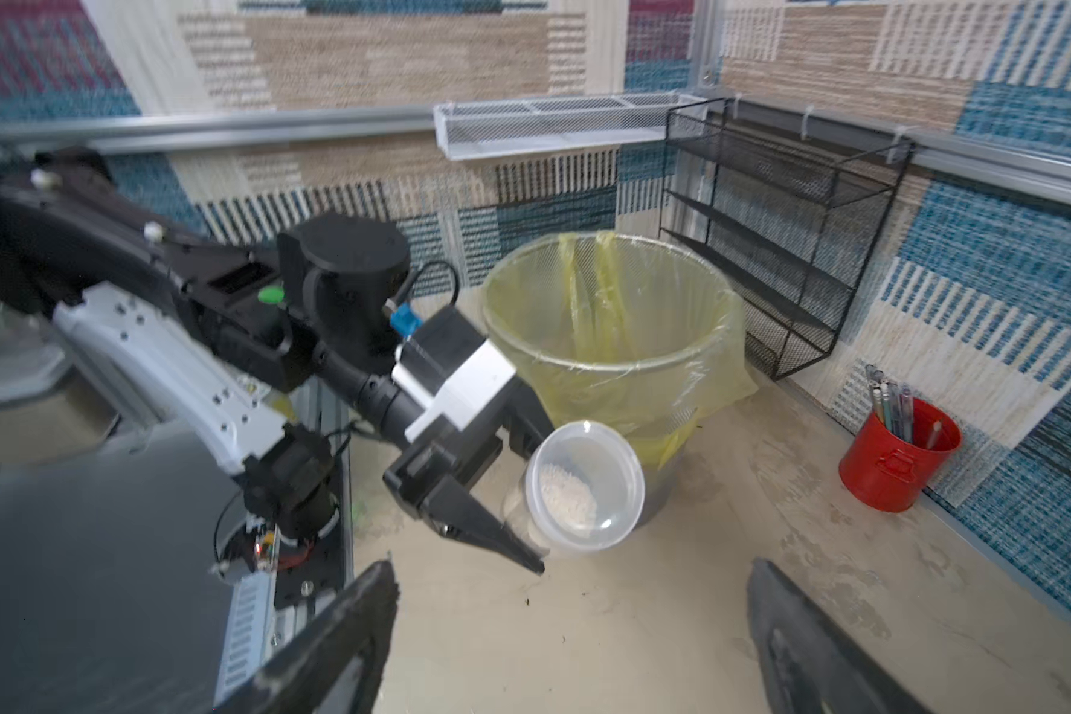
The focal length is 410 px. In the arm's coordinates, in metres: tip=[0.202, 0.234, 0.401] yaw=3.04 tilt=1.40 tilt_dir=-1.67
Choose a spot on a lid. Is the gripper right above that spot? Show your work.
Lid: at (586, 485)
Spot straight below the gripper: below the picture
Offset right in the picture ≈ 0.007 m
Offset up in the picture ≈ 0.074 m
Picture right, in the arm's axes = (cos(yaw), sin(yaw)) = (cos(3.04), sin(3.04)) = (-0.995, 0.101)
Picture up, in the arm's axes = (-sin(yaw), cos(yaw)) = (-0.101, -0.995)
Move = offset right × picture right + offset up × picture up = 0.007 × (-0.995, 0.101) + 0.074 × (-0.101, -0.995) = (-0.014, -0.073) m
New position = tip + move = (0.202, 0.234) + (-0.014, -0.073) = (0.188, 0.161) m
Distance to move = √((-0.014)² + (-0.073)²) = 0.074 m
Lined up (within 0.02 m)? 0.074 ≥ 0.02, so no
